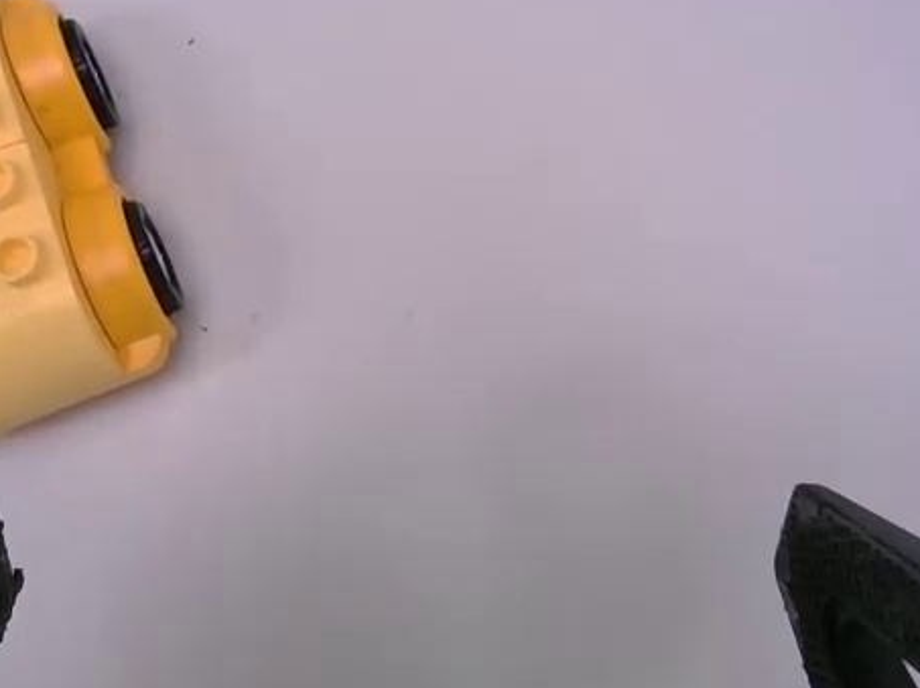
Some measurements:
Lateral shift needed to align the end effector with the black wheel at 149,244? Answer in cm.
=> left: 4.9 cm
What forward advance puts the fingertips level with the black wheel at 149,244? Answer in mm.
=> 75 mm
